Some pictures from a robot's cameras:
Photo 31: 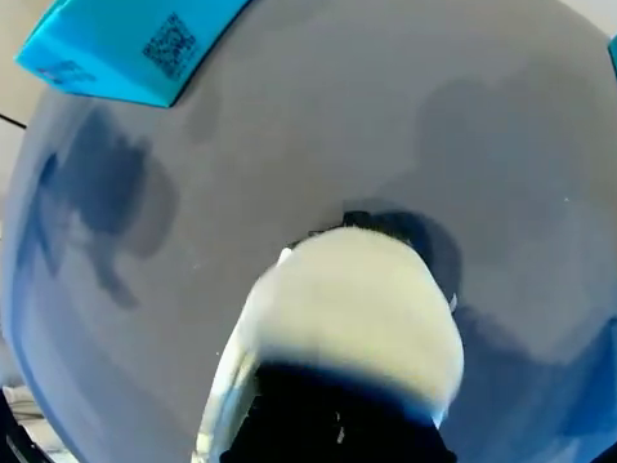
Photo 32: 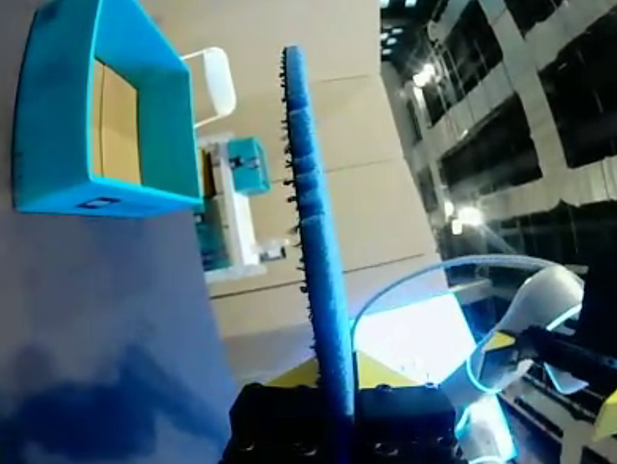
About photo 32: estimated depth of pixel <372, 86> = 253 centimeters.
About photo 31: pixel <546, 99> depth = 13 centimeters.
